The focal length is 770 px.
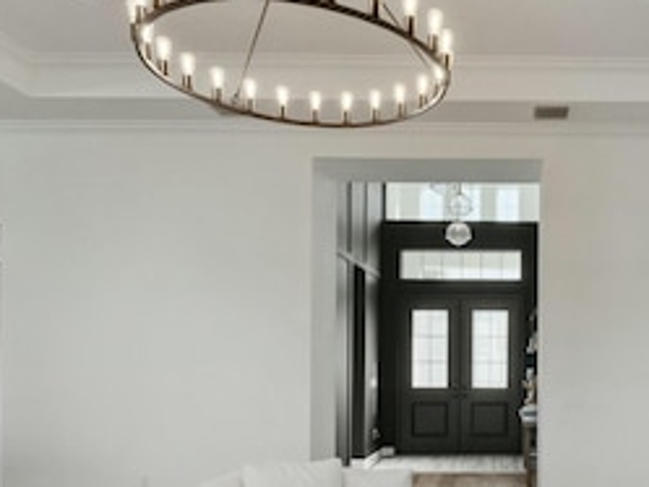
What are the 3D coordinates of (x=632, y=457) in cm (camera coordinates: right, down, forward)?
(238, 165, 549)

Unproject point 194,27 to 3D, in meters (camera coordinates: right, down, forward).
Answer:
(-0.76, -1.35, 5.53)

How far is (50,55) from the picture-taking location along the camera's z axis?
20.2 feet

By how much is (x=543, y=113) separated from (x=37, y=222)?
4.06m

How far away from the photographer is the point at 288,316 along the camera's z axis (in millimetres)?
6291

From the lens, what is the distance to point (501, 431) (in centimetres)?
1030

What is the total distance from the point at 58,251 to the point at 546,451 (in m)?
4.16

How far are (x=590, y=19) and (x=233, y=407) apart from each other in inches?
153

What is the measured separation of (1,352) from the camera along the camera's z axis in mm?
6725

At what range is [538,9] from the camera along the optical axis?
4678 millimetres

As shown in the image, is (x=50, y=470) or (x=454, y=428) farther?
(x=454, y=428)

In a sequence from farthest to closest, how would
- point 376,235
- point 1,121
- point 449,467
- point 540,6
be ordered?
point 376,235
point 449,467
point 1,121
point 540,6

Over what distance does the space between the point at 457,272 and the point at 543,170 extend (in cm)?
500

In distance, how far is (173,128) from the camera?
6.68 meters

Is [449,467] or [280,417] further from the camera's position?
[449,467]

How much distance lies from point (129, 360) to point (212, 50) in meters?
2.46

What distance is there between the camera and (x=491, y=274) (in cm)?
1072

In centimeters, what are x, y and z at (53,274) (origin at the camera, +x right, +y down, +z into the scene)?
(-204, 30, 674)

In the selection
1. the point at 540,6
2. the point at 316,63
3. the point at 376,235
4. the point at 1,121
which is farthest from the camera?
the point at 376,235

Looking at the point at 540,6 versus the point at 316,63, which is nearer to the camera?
the point at 540,6

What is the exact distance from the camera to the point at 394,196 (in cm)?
1130

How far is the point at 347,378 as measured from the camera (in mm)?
9220

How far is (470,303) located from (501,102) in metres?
5.60
